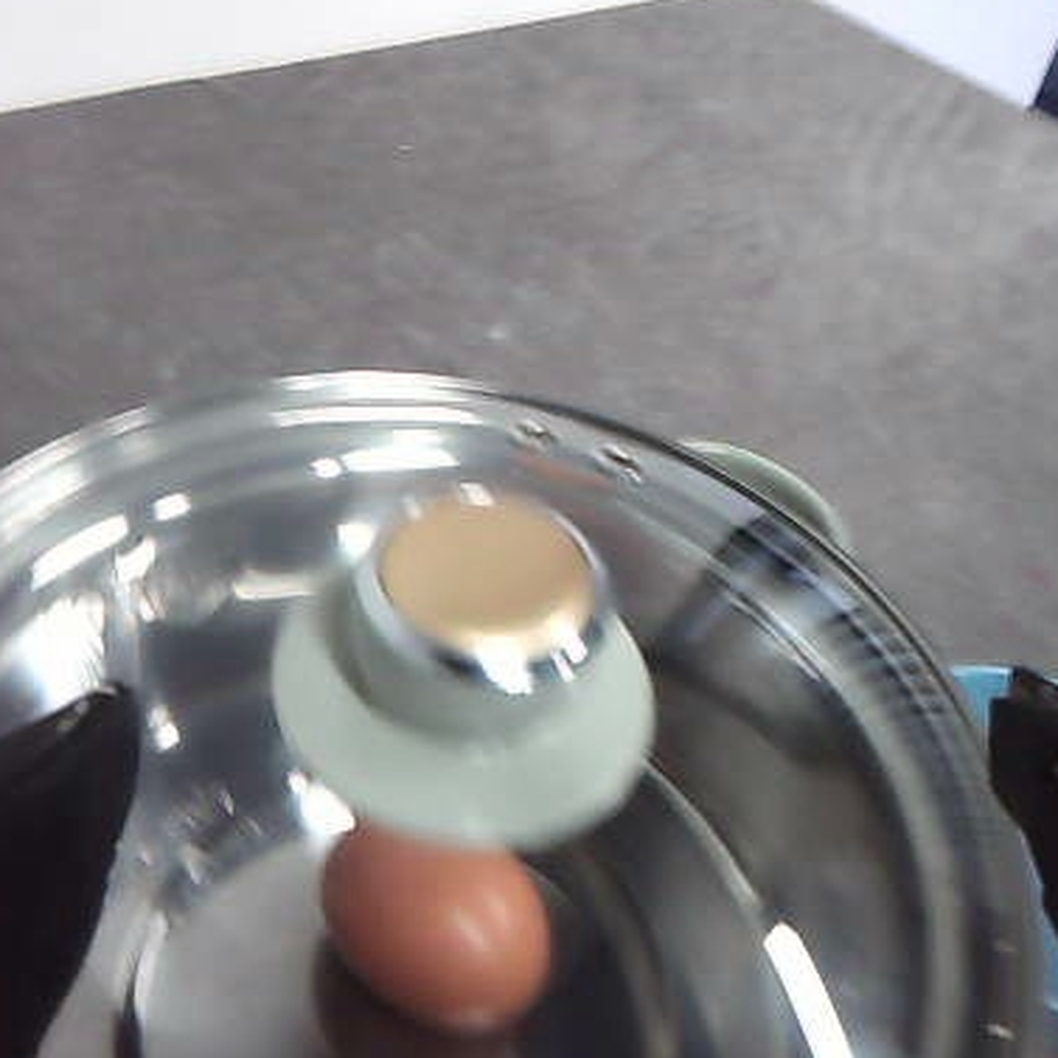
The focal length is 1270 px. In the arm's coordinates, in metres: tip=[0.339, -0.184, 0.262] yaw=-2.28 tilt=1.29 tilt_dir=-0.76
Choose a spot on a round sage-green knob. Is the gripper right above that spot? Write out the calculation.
Round sage-green knob: at (470, 663)
Going straight down, the gripper lands: below the image
Gap right in the image ≈ -0.008 m
Gap up in the image ≈ 0.062 m
Image right, in the arm's axes = (cos(yaw), sin(yaw)) = (cos(-2.28), sin(-2.28)) = (-0.651, -0.759)
Image up, in the arm's axes = (-sin(yaw), cos(yaw)) = (0.759, -0.651)
Move = gap right × image right + gap up × image up = -0.008 × (-0.651, -0.759) + 0.062 × (0.759, -0.651) = (0.052, -0.034) m
Target = tip + move = (0.339, -0.184) + (0.052, -0.034) = (0.391, -0.218) m
Distance to move = √(0.052² + (-0.034)²) = 0.062 m
Lined up (within 0.02 m)? 0.062 ≥ 0.02, so no
